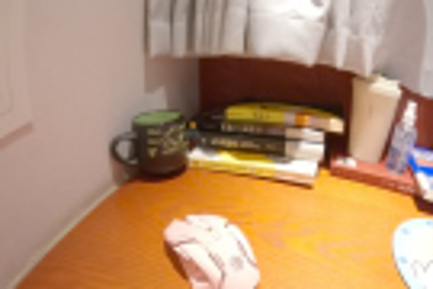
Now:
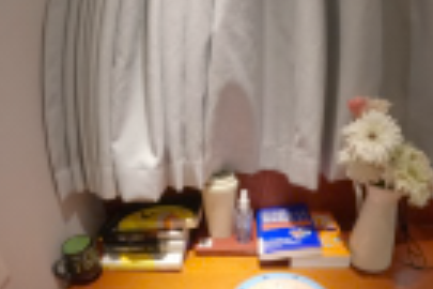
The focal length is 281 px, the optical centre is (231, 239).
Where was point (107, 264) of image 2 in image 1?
[197, 159]
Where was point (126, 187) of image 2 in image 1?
[266, 37]
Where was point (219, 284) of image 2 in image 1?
[372, 216]
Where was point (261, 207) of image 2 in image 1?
hidden
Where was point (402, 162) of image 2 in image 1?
out of view
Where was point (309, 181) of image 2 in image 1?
out of view
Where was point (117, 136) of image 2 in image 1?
out of view
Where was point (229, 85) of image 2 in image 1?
out of view
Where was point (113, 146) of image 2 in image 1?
out of view
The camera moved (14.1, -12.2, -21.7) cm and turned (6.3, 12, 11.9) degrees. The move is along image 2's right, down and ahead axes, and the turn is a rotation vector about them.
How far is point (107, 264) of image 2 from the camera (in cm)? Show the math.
Match in image 1: (197, 159)
Lens distortion: too large to triangulate
Estimated depth ~ 66.1 cm
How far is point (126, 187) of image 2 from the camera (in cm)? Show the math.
Match in image 1: (266, 37)
Lens distortion: too large to triangulate
Estimated depth ~ 53.7 cm
